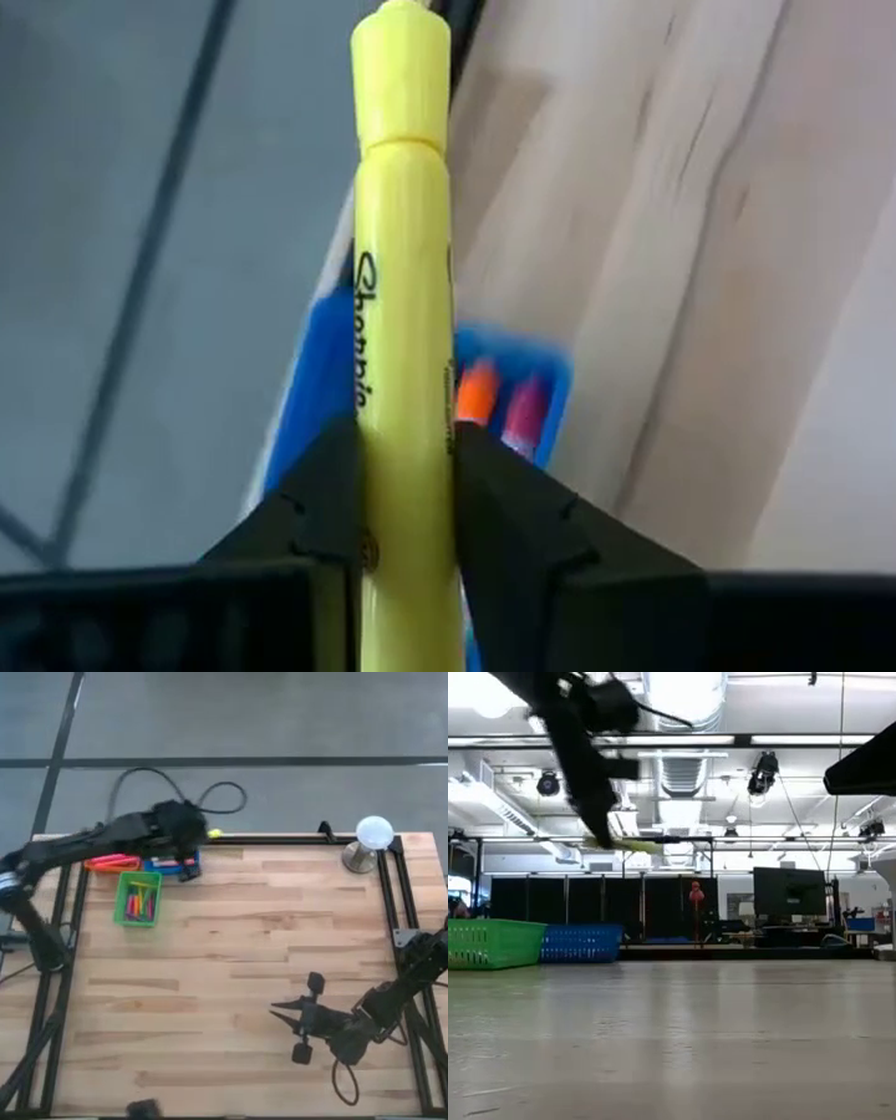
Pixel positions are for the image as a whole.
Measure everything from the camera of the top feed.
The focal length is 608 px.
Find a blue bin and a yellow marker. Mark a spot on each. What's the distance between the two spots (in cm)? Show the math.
Blue bin: at (507, 355), depth ≈ 25.1 cm
Yellow marker: at (402, 282), depth ≈ 9.7 cm
Offset in the image plane ≈ 5.7 cm
Depth offset = 25.1 - 9.7 = 15.4 cm
Total distance = √(offset in the image plane² + depth offset²) = √(5.7² + 15.4²) = 16.4 cm
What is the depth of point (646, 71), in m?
0.264
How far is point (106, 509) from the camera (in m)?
1.539
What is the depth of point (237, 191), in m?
1.428
